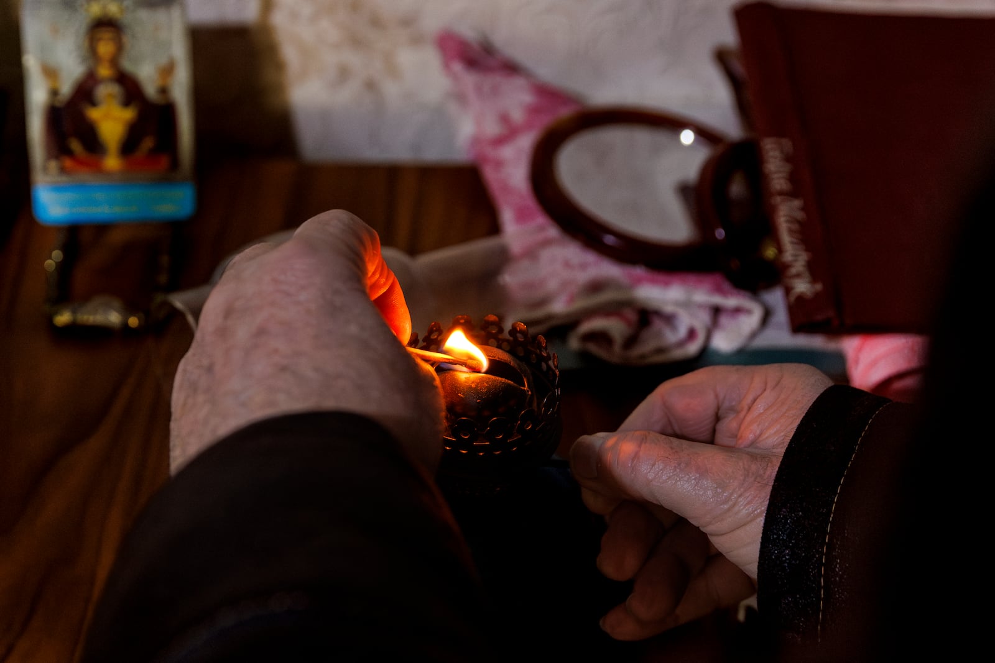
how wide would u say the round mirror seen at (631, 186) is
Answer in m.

0.137 m

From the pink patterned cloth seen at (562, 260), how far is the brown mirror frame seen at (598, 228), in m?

0.031 m

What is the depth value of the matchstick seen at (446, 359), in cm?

46.0 cm

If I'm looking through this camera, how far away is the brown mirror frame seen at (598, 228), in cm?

67.5 cm

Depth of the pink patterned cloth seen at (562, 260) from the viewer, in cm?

68.5 cm

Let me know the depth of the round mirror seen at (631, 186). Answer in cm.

72.4 cm

